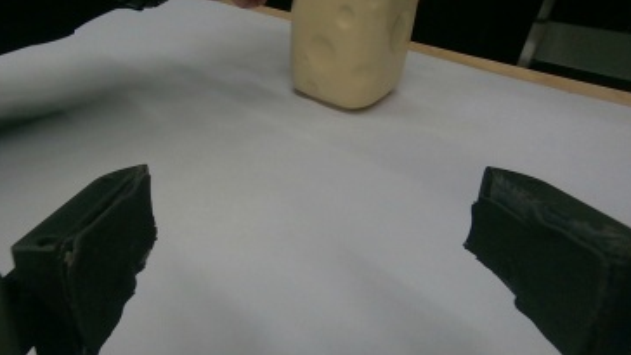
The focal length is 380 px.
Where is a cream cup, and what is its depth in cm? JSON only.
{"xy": [356, 26], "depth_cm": 27.8}
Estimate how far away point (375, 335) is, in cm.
16.2
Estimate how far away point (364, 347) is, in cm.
15.7
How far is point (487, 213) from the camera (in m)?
0.084
